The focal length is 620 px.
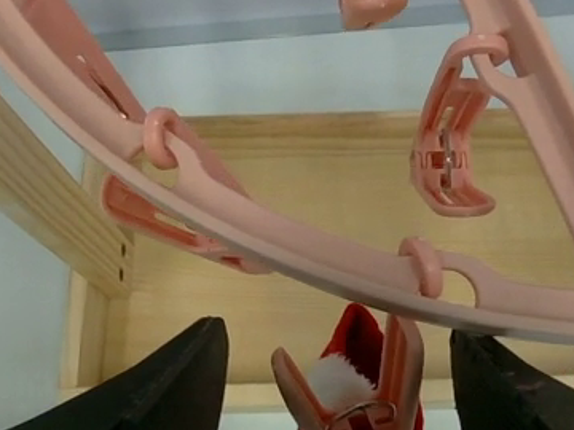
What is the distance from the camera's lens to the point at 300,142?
1.768ft

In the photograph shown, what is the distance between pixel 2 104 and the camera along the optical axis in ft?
1.08

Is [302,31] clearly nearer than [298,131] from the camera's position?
No

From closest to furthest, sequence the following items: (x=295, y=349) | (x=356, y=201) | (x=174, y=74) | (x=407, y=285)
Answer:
(x=407, y=285)
(x=295, y=349)
(x=356, y=201)
(x=174, y=74)

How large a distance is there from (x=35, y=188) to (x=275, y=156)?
9.34 inches

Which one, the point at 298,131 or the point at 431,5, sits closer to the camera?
the point at 298,131

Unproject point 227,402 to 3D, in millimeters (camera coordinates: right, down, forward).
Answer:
(-42, 132, 436)

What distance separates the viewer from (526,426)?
0.08 meters

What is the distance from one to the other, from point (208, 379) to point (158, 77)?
0.52m

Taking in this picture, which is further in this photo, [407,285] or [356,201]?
[356,201]

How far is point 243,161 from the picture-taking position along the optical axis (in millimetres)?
559

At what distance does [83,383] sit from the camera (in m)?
0.46

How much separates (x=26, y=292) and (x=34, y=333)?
0.04 meters

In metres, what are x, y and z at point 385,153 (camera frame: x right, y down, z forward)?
(0.087, -0.054, 0.549)

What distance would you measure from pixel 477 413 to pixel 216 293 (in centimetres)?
41.5

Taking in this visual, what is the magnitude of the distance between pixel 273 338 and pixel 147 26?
346mm

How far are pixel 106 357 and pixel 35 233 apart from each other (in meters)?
0.16

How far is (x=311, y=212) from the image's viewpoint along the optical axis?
536mm

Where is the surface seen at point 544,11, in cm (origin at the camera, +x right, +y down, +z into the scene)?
(25.7, -20.3, 61.5)

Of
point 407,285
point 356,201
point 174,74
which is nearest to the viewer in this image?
point 407,285

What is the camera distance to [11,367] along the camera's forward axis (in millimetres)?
510

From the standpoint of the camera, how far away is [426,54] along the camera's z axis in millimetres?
596

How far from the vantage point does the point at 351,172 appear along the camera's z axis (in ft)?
1.79
